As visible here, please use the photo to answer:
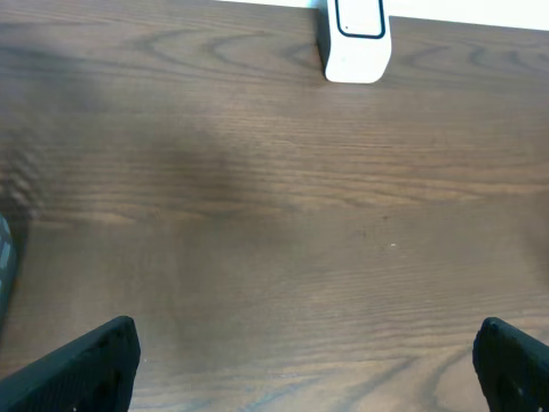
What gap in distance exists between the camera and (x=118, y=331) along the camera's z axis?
0.297ft

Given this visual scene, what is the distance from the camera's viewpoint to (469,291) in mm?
433

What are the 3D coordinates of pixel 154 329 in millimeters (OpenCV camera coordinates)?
(-115, 119, 368)

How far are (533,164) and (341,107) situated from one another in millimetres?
311

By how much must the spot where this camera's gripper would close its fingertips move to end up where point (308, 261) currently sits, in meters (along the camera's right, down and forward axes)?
(0.032, 0.029, 0.323)

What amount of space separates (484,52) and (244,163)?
1.604 ft

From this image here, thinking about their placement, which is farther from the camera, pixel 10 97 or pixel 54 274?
pixel 10 97

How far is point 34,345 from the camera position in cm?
34.9

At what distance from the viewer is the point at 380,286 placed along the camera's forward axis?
419 millimetres

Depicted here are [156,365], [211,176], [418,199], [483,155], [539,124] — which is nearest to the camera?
[156,365]

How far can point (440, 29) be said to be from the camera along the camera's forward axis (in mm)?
625

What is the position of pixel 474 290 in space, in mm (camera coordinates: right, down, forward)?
(244, 103, 435)

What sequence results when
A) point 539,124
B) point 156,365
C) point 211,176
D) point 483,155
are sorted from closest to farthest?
point 156,365, point 211,176, point 483,155, point 539,124

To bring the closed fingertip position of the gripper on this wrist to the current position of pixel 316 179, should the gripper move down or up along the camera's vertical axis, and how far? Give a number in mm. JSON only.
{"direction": "up", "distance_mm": 67}

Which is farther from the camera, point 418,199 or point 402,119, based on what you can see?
point 402,119

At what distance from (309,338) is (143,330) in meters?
0.16

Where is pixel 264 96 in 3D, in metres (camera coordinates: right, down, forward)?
(-0.012, -0.147, 0.502)

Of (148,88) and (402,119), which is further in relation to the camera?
(402,119)

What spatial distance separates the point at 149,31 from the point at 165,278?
34.1 cm

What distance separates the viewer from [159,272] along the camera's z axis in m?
0.39

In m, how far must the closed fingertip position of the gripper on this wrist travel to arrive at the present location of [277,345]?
0.30

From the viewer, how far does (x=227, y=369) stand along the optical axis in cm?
36.2

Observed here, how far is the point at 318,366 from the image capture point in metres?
0.38

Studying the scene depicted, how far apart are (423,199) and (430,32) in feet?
1.08

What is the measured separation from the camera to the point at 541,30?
0.68 m

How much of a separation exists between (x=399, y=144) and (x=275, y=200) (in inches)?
7.92

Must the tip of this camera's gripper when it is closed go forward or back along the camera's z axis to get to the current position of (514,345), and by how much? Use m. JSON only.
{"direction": "back", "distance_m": 0.022}
